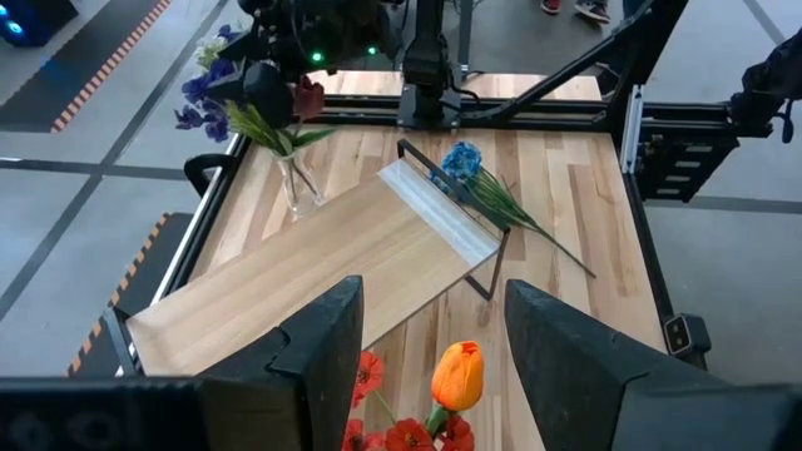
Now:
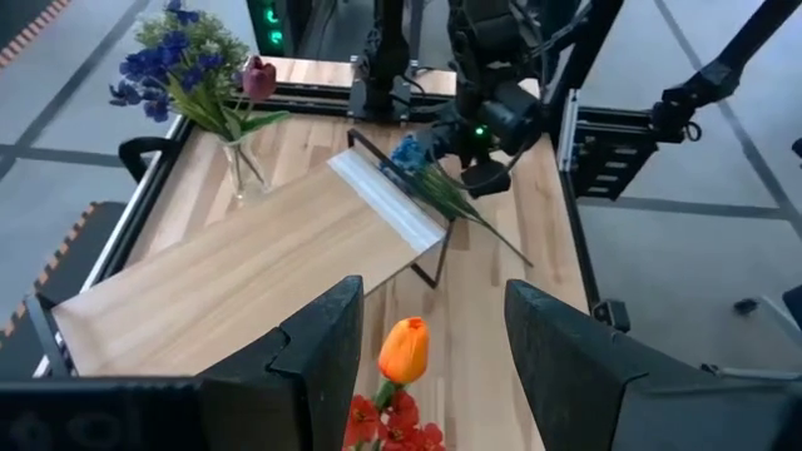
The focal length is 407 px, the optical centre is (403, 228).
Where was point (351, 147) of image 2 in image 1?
[401, 157]
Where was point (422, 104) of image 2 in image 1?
[474, 109]
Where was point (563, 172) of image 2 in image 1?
[627, 174]
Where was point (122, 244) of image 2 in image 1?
[187, 258]
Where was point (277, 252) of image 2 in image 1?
[329, 266]
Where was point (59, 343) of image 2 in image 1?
[132, 355]
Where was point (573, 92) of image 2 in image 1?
[637, 88]
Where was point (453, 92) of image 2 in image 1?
[507, 95]
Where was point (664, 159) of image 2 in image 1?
[746, 155]
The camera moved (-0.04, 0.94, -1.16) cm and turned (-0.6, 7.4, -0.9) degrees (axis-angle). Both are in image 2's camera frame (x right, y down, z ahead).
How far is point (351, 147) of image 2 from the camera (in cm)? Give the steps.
Same point in image 1: (401, 157)
Lens distortion: small
Corrected for the turn = (401, 157) rotated by (0.6, -7.4, 0.9) degrees = (349, 152)
Disparity in y = 152 - 147 = 5 px, too small to triangulate
Estimated depth ≈ 59.0 cm
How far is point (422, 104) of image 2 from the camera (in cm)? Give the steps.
Same point in image 1: (474, 109)
Lens distortion: small
Corrected for the turn = (474, 109) rotated by (0.6, -7.4, 0.9) degrees = (423, 107)
Disparity in y = 107 - 104 = 3 px, too small to triangulate
Estimated depth ≈ 84.7 cm
